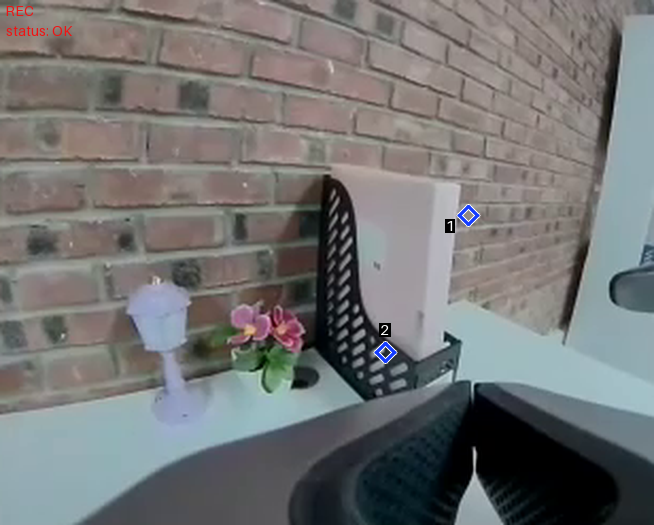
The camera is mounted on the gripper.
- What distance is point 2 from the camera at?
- 40.7 cm
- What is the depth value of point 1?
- 71.5 cm
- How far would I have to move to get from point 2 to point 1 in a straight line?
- 46.4 cm
